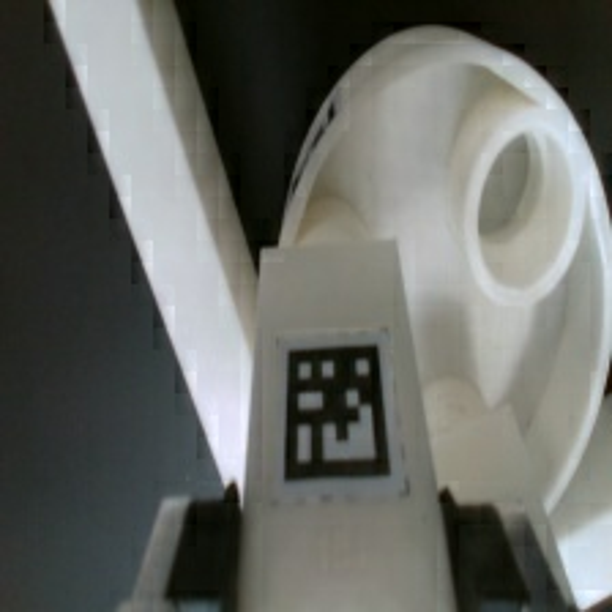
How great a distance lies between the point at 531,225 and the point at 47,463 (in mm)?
185

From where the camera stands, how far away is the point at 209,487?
17.5 centimetres

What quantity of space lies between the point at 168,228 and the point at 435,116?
8.3cm

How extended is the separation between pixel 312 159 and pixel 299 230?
0.01 m

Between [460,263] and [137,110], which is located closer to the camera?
[137,110]

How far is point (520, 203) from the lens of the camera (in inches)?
5.64

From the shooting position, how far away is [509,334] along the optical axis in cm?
15.2

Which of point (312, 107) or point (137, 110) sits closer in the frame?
point (137, 110)

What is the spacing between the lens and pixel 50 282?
6.11 inches

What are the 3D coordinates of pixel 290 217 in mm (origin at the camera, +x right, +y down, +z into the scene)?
(-6, -14, 125)

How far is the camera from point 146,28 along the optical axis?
11.0cm

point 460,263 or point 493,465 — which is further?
point 460,263

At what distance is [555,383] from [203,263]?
0.12m

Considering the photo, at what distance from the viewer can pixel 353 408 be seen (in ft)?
0.25

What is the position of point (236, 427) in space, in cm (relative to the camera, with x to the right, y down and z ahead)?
(-2.3, 2.2, 13.4)

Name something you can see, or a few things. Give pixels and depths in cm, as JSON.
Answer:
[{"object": "seat", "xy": [479, 192], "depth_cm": 12.4}]

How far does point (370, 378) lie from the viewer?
7.8 cm

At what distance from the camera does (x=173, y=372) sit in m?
0.16
